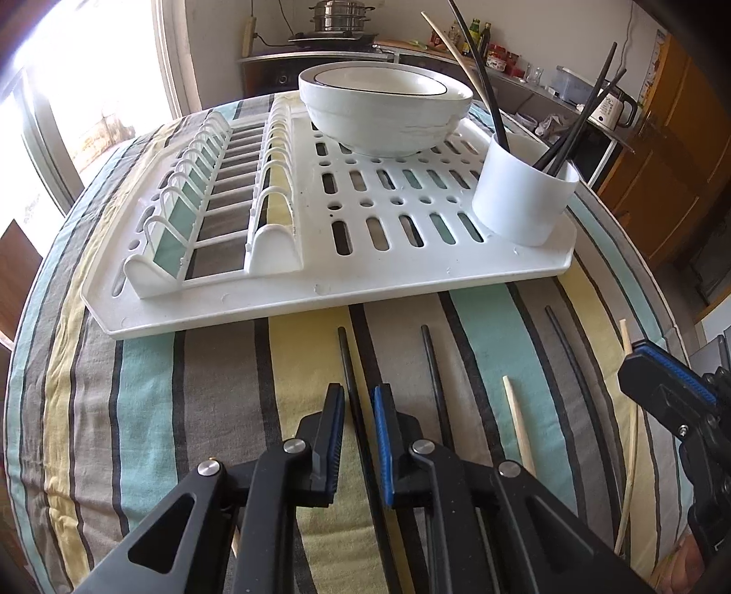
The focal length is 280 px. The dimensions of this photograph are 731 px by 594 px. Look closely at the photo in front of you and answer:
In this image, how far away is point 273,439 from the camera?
0.117 metres

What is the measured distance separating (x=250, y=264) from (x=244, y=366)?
0.054 meters

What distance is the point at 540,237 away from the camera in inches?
6.56

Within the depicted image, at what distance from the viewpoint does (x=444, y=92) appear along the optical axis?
170mm

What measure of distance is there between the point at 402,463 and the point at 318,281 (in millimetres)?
102

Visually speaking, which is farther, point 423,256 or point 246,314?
point 423,256

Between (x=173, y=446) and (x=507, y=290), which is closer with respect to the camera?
(x=173, y=446)

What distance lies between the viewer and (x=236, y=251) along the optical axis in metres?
0.161

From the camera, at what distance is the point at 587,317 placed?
0.164 meters

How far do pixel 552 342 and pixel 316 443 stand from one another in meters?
0.155

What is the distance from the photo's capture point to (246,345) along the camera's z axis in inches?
5.44

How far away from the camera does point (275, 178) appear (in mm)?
186

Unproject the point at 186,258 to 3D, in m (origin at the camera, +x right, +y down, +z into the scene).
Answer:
(-0.114, -0.040, 0.153)

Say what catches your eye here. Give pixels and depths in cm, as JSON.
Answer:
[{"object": "black chopstick", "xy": [349, 368], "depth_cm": 13.6}, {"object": "white bowl", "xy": [389, 114], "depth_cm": 16.0}, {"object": "white cup", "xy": [521, 201], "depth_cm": 14.7}, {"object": "drying rack", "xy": [320, 283], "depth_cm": 14.7}]

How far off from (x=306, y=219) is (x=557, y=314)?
184 millimetres

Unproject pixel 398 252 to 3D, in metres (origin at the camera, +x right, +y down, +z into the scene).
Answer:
(0.022, -0.040, 0.164)

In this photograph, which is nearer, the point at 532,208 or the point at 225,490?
the point at 225,490

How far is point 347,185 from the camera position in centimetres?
19.9
